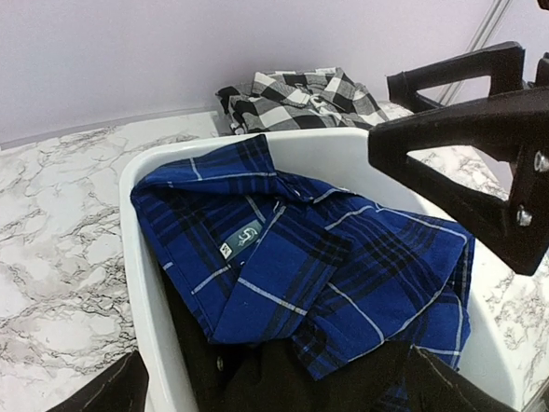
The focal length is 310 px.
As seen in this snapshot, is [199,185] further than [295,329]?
Yes

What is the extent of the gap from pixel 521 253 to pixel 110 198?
1.520ft

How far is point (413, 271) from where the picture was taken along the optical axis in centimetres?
21.9

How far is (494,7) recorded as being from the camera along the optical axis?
0.551m

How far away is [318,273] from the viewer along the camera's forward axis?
0.206 meters

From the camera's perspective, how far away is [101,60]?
41.9 cm

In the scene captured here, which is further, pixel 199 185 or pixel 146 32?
pixel 146 32

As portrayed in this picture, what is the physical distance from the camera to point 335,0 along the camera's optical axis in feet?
1.556

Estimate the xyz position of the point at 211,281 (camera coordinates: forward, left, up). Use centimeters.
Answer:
(22.0, 4.6, -5.4)

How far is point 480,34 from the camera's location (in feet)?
2.030

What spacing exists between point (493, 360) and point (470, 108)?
0.824 ft

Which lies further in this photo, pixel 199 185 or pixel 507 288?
pixel 507 288

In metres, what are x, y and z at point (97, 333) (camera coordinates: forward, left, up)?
(0.306, 0.206, -0.147)

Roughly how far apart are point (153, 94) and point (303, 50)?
291mm

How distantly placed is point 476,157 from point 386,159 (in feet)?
2.454

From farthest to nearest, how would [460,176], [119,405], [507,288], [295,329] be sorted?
[460,176] > [507,288] > [295,329] > [119,405]

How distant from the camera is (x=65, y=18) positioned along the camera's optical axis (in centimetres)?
33.7

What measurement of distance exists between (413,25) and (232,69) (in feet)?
1.333

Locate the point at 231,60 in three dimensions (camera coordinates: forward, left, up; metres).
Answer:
(0.516, 0.076, 0.259)

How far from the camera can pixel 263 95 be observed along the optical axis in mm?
471

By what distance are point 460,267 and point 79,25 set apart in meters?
0.572

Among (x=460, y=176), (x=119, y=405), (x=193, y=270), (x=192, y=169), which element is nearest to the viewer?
(x=119, y=405)

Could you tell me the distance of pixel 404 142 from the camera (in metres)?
0.105
